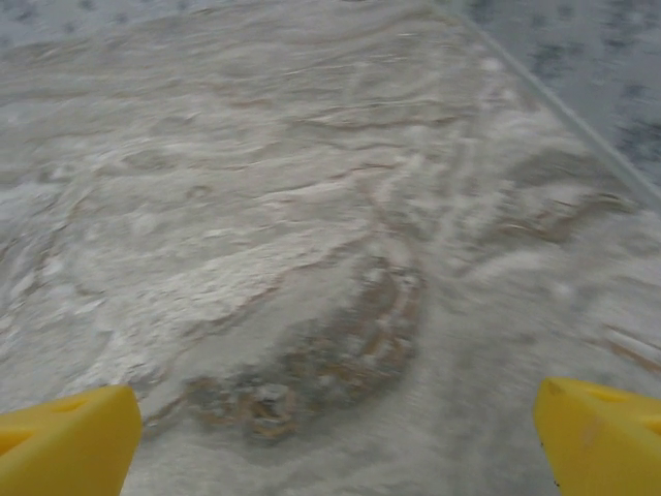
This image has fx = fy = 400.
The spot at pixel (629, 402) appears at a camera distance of 76 millimetres.
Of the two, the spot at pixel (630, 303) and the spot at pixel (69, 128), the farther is the spot at pixel (69, 128).
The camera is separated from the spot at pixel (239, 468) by 149 millimetres.
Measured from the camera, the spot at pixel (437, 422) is 153 millimetres away.
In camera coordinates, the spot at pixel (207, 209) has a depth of 231 millimetres.
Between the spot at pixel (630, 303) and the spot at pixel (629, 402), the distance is 123 millimetres.
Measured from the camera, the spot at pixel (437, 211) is 216 millimetres away.
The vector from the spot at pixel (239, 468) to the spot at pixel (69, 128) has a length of 273 millimetres.
